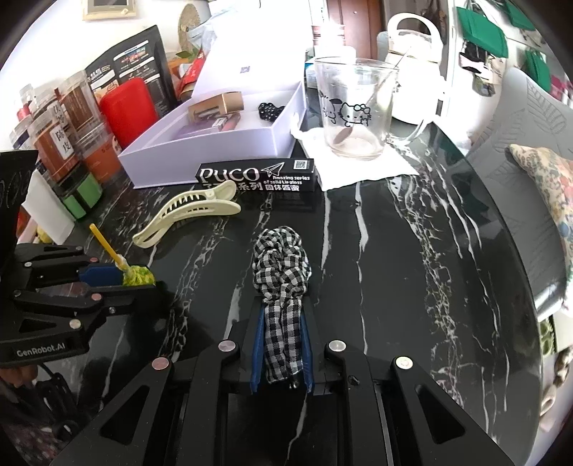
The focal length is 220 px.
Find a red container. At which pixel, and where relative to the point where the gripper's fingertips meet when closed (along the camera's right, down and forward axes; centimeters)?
[127,111], offset (-27.5, -27.3, 13.7)

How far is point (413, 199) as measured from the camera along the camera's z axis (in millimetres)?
177

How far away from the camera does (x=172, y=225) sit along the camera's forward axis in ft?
0.653

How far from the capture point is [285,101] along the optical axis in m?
0.328

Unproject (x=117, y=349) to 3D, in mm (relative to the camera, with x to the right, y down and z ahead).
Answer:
(-133, 84, 127)

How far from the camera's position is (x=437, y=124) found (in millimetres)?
281

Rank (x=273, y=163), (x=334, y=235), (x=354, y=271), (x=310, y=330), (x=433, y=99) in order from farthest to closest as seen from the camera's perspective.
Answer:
(x=433, y=99), (x=273, y=163), (x=334, y=235), (x=354, y=271), (x=310, y=330)

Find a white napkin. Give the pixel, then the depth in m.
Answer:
(362, 169), 0.207 m

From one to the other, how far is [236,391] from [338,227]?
0.137m

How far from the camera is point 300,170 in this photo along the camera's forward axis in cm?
17.9

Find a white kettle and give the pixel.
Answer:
[415, 65]

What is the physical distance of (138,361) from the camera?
12.1cm

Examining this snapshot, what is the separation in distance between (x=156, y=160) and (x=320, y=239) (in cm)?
20.8

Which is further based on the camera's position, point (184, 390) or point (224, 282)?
point (224, 282)

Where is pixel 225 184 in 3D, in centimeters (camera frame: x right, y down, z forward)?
(-5.1, -5.5, 19.2)

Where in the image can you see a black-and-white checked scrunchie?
(281, 265)

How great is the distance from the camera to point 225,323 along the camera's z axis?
5.31 inches

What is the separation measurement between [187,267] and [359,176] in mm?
178

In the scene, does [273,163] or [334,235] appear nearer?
[334,235]

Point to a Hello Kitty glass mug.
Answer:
(355,108)

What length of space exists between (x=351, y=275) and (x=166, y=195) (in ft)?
0.725

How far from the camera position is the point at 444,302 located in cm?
11.8
